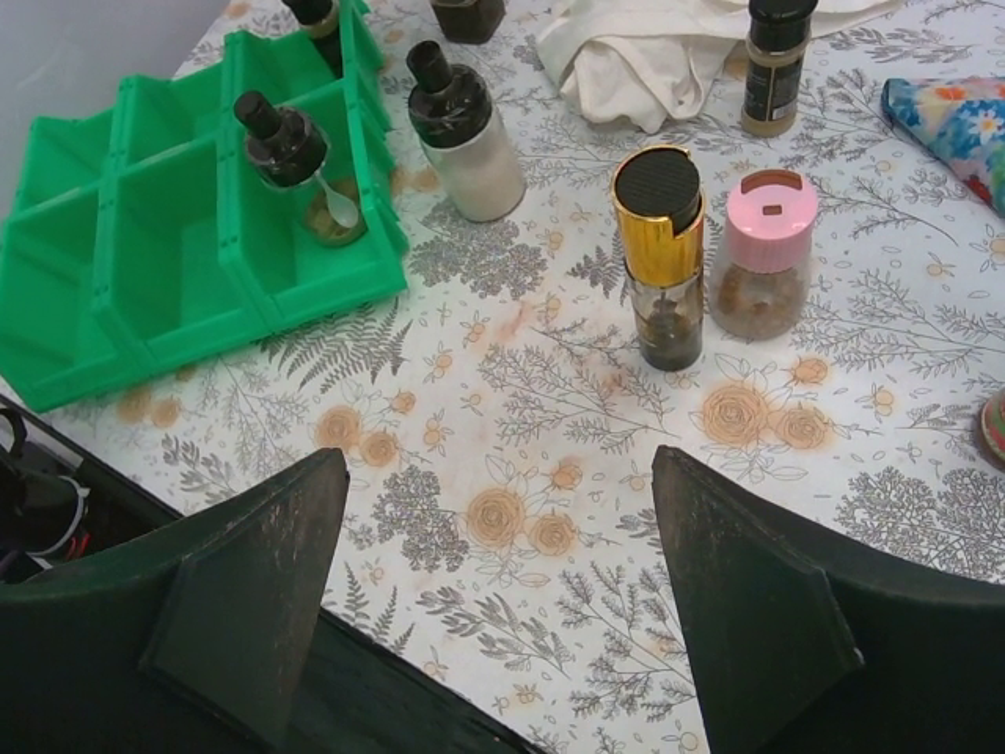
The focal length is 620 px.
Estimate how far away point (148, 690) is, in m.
0.068
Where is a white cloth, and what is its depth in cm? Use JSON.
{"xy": [644, 62], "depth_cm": 47.1}
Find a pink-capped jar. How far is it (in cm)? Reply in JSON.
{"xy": [759, 286], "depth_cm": 36.4}
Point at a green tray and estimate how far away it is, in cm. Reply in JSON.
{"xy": [151, 258], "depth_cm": 55.4}
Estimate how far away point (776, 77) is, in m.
0.422
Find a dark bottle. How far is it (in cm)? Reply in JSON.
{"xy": [468, 22], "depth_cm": 58.2}
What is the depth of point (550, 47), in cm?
52.8
